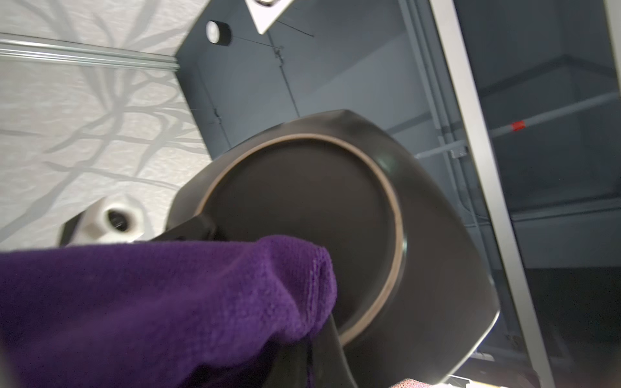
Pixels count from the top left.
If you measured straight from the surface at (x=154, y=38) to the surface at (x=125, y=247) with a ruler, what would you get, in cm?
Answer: About 74.4 centimeters.
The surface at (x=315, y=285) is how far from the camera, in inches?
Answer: Around 3.0 inches.
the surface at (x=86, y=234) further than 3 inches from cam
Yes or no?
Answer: Yes
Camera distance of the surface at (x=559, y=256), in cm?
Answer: Close to 151.3 centimeters.
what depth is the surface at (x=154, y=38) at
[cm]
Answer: Estimated at 58.9 centimeters.
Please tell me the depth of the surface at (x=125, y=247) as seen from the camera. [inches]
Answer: I'd estimate 3.1 inches.
